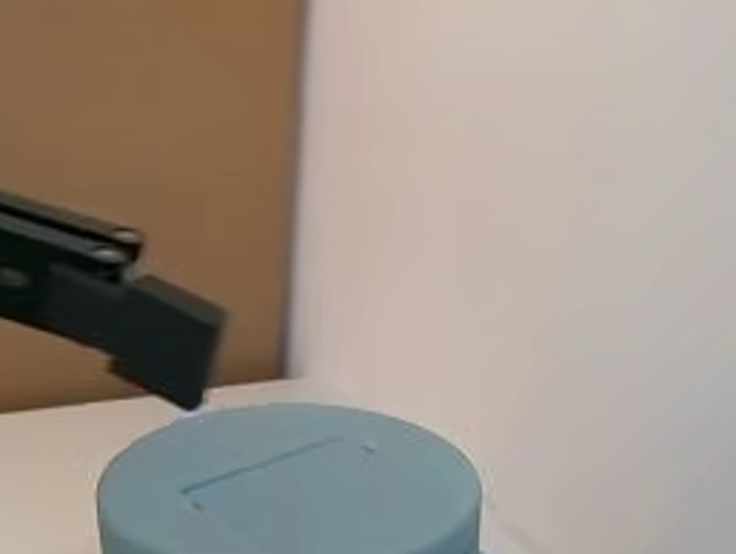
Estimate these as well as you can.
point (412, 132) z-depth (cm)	75.3
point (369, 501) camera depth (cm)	12.9
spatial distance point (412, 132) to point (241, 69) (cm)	15.9
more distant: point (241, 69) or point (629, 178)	point (241, 69)
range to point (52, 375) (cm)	81.7
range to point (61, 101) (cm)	78.3
